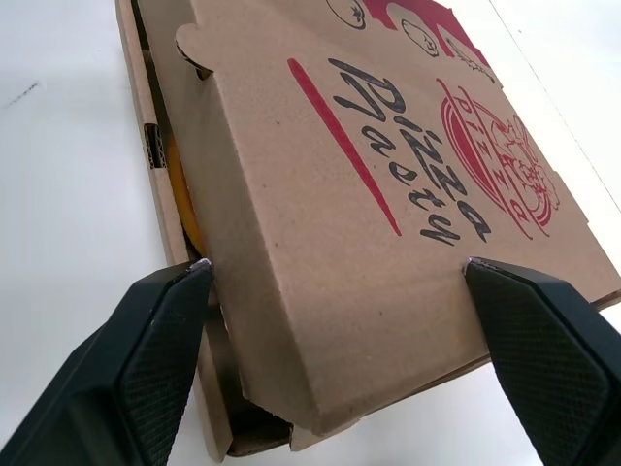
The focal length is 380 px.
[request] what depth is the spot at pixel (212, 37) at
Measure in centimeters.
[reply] 9.4
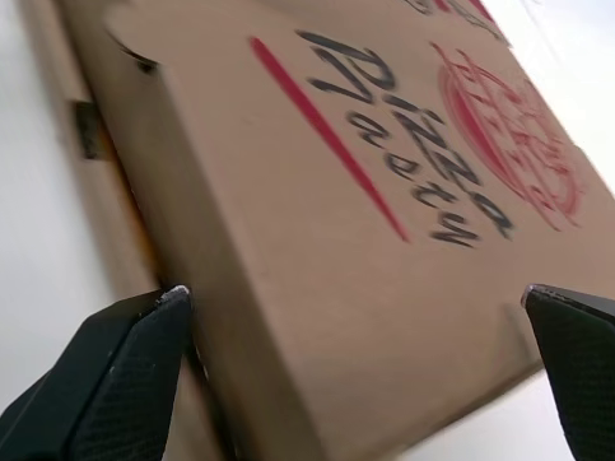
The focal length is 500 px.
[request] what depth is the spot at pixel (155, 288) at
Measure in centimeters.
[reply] 11.1
